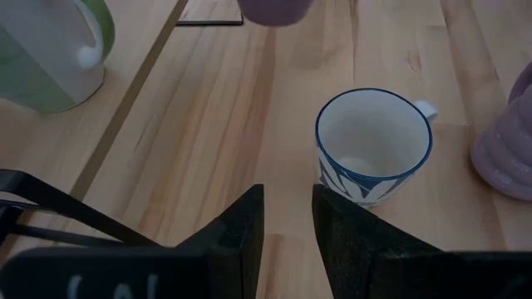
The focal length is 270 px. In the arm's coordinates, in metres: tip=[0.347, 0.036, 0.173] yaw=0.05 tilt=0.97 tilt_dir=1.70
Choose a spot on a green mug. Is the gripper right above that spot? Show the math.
Green mug: pixel (56, 31)
Where the gripper would land: (300, 280)
Offset right in the image ≈ -0.130 m
Offset up in the image ≈ 0.098 m
Image right, in the arm's axes = (cos(yaw), sin(yaw)) = (cos(0.05), sin(0.05)) = (0.999, 0.050)
Image up, in the arm's axes = (-sin(yaw), cos(yaw)) = (-0.050, 0.999)
Move = offset right · image right + offset up · image up = -0.130 · (0.999, 0.050) + 0.098 · (-0.050, 0.999) = (-0.135, 0.091) m
New position = tip + move = (0.347, 0.036) + (-0.135, 0.091) = (0.212, 0.127) m
Length of the move = √((-0.135)² + 0.091²) = 0.163 m
Lined up (within 0.02 m)? 0.163 ≥ 0.02, so no
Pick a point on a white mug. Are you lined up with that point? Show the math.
White mug: pixel (374, 133)
Where the gripper would land: (300, 280)
Offset right in the image ≈ 0.078 m
Offset up in the image ≈ 0.111 m
Image right, in the arm's axes = (cos(yaw), sin(yaw)) = (cos(0.05), sin(0.05)) = (0.999, 0.050)
Image up, in the arm's axes = (-sin(yaw), cos(yaw)) = (-0.050, 0.999)
Move = offset right · image right + offset up · image up = 0.078 · (0.999, 0.050) + 0.111 · (-0.050, 0.999) = (0.072, 0.115) m
New position = tip + move = (0.347, 0.036) + (0.072, 0.115) = (0.419, 0.151) m
Length of the move = √(0.072² + 0.115²) = 0.136 m
Lined up (within 0.02 m)? 0.136 ≥ 0.02, so no
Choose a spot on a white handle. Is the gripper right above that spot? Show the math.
White handle: pixel (426, 107)
Where the gripper would land: (300, 280)
Offset right in the image ≈ 0.115 m
Offset up in the image ≈ 0.113 m
Image right, in the arm's axes = (cos(yaw), sin(yaw)) = (cos(0.05), sin(0.05)) = (0.999, 0.050)
Image up, in the arm's axes = (-sin(yaw), cos(yaw)) = (-0.050, 0.999)
Move = offset right · image right + offset up · image up = 0.115 · (0.999, 0.050) + 0.113 · (-0.050, 0.999) = (0.109, 0.119) m
New position = tip + move = (0.347, 0.036) + (0.109, 0.119) = (0.456, 0.155) m
Length of the move = √(0.109² + 0.119²) = 0.161 m
Lined up (within 0.02 m)? 0.161 ≥ 0.02, so no
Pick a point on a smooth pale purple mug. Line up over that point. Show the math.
Smooth pale purple mug: pixel (270, 12)
Where the gripper would land: (300, 280)
Offset right in the image ≈ -0.008 m
Offset up in the image ≈ 0.159 m
Image right, in the arm's axes = (cos(yaw), sin(yaw)) = (cos(0.05), sin(0.05)) = (0.999, 0.050)
Image up, in the arm's axes = (-sin(yaw), cos(yaw)) = (-0.050, 0.999)
Move = offset right · image right + offset up · image up = -0.008 · (0.999, 0.050) + 0.159 · (-0.050, 0.999) = (-0.016, 0.158) m
New position = tip + move = (0.347, 0.036) + (-0.016, 0.158) = (0.331, 0.194) m
Length of the move = √((-0.016)² + 0.158²) = 0.159 m
Lined up before moving (within 0.02 m)? 0.159 ≥ 0.02, so no
